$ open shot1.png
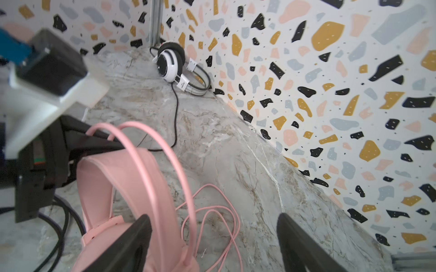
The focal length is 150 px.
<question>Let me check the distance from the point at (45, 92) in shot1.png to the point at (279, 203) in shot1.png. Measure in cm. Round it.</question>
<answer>50 centimeters</answer>
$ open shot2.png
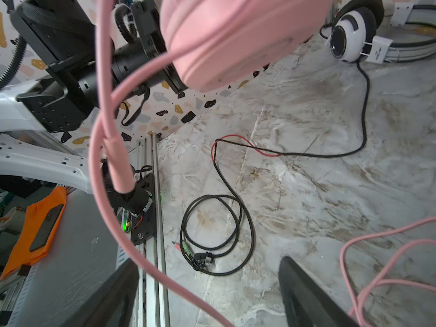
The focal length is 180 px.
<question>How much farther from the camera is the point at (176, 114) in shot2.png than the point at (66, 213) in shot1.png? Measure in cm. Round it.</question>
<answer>44 centimeters</answer>
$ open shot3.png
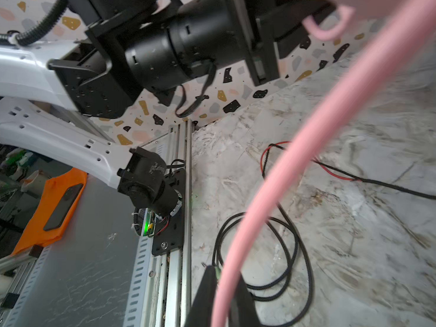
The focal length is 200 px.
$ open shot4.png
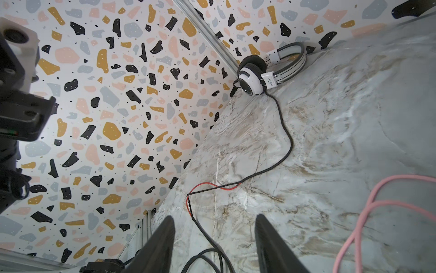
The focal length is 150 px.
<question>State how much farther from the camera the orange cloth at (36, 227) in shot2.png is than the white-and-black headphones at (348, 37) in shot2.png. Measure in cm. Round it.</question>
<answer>25 centimeters</answer>
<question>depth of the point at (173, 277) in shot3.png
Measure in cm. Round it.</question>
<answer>36 centimeters</answer>
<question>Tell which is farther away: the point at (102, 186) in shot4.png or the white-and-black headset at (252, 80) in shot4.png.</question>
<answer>the point at (102, 186) in shot4.png</answer>
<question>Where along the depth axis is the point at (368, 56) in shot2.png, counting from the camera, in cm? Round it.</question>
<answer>42 centimeters</answer>
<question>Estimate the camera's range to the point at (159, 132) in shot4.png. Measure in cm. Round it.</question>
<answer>66 centimeters</answer>
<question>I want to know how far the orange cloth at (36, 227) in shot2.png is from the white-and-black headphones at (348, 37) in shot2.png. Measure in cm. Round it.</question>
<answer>113 centimeters</answer>
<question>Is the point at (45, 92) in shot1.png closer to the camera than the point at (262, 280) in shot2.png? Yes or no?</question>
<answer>yes</answer>
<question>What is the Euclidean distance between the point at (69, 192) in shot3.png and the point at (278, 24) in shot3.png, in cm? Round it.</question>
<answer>84 centimeters</answer>
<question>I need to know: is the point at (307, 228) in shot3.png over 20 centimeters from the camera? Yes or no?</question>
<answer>yes</answer>
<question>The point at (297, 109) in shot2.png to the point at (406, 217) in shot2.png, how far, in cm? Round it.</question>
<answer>29 centimeters</answer>
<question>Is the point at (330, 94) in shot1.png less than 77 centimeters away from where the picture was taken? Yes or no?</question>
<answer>yes</answer>
